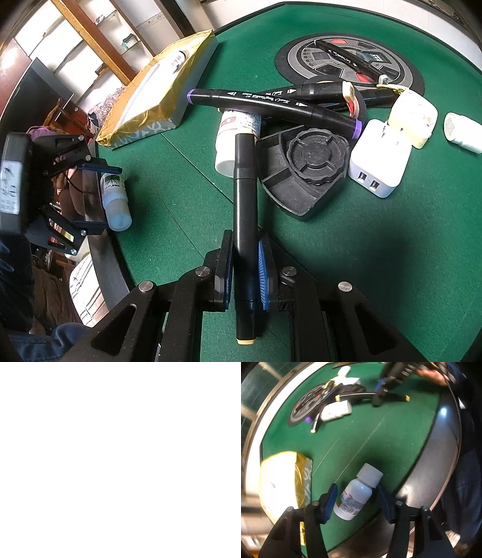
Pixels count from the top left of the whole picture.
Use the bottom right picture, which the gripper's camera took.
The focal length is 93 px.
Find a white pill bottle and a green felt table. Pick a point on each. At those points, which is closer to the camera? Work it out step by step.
White pill bottle: pixel (357, 496), depth ≈ 10.2 cm
Green felt table: pixel (376, 434), depth ≈ 15.0 cm
Depths: 10.2 < 15.0
Answer: white pill bottle
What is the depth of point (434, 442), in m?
0.111
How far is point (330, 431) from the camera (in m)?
0.182
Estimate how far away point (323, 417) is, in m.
0.170
